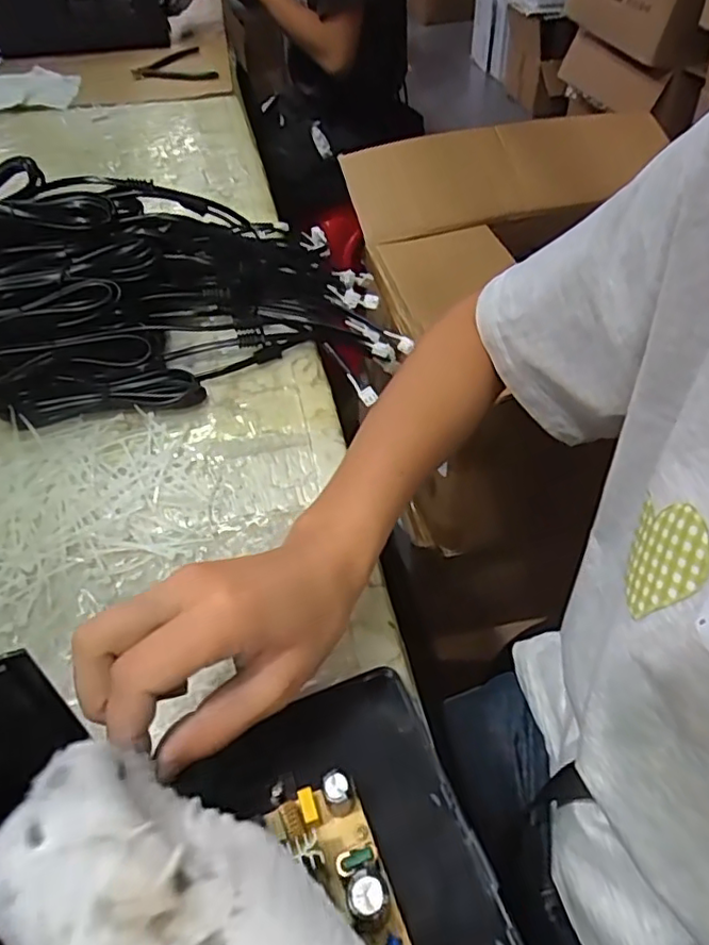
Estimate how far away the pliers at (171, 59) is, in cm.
108.1
